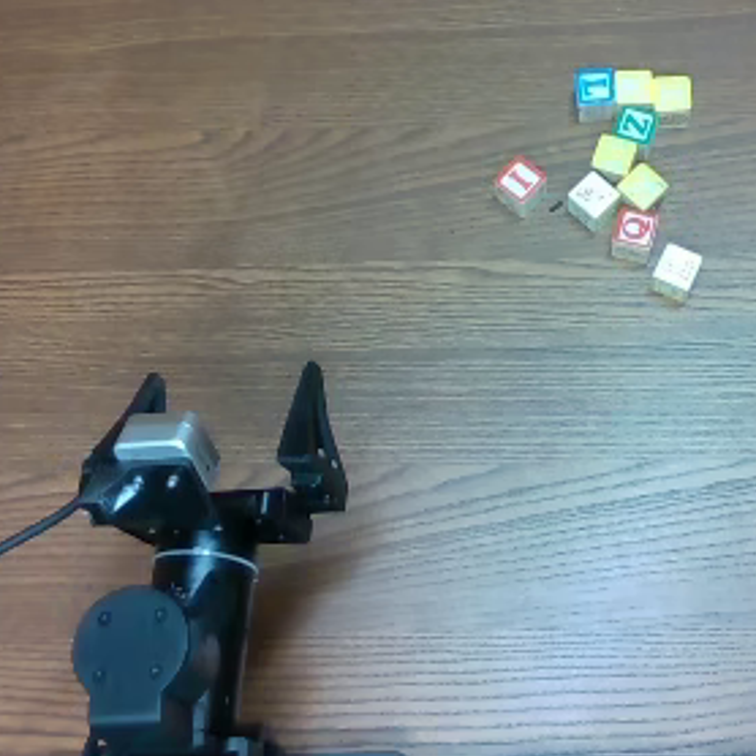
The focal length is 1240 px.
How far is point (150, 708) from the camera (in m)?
0.584
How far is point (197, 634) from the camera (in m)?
0.614
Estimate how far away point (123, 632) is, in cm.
60.1
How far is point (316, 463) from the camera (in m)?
0.705
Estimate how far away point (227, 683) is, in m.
0.673
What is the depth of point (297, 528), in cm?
72.3
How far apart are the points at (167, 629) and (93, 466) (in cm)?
15.6
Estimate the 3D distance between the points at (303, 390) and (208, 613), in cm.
13.7
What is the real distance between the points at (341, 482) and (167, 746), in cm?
17.5
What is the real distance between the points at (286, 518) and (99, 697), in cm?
15.2
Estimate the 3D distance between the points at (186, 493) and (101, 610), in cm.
10.8
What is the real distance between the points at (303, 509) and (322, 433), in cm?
4.6
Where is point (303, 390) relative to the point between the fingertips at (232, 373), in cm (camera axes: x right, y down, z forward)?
5.0, 0.8, -3.2
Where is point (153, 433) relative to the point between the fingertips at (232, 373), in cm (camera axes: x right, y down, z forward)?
-5.0, 3.8, 0.5
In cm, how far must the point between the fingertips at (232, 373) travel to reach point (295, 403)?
6.4
